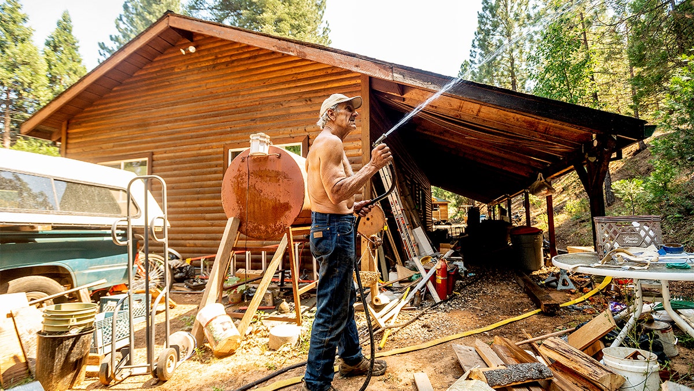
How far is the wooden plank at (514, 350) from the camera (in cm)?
269.9
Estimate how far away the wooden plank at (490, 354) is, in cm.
269.1
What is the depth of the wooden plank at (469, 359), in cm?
276.8
